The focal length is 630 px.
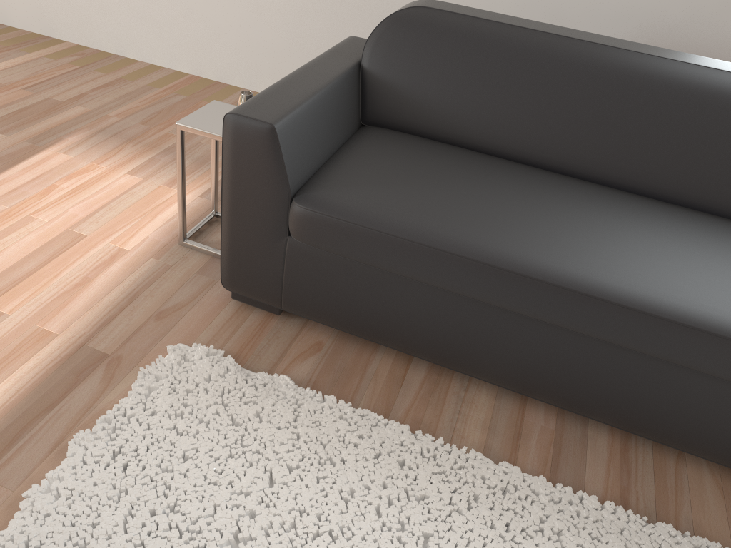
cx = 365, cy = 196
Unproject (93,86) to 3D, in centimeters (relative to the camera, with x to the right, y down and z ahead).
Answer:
(-141, -57, 327)

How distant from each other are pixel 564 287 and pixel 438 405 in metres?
0.50

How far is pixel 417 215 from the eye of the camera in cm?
166

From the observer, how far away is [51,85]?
3.21 m

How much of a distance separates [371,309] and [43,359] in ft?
2.93

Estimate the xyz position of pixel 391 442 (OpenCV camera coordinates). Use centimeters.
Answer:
(6, 61, 156)

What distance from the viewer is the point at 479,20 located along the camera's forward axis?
207cm

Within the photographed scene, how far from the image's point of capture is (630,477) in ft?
5.26

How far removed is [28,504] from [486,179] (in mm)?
1393

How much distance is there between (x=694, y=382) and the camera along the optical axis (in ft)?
4.98

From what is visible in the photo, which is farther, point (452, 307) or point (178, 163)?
point (178, 163)

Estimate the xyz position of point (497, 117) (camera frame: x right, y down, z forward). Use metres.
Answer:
(0.42, -0.25, 2.00)

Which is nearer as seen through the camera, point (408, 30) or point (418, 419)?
point (418, 419)

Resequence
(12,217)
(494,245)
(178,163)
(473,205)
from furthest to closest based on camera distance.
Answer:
(12,217) > (178,163) > (473,205) > (494,245)

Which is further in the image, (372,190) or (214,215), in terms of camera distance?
(214,215)

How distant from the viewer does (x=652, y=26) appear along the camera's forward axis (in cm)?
267

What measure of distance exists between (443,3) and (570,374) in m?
1.29

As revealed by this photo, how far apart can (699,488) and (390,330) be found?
0.88m

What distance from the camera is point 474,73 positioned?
2.02m

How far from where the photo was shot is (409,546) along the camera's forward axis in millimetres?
1338

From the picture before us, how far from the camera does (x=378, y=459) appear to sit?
152 centimetres

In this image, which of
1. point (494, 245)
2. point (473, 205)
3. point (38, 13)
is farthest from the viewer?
point (38, 13)

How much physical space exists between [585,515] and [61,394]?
51.6 inches
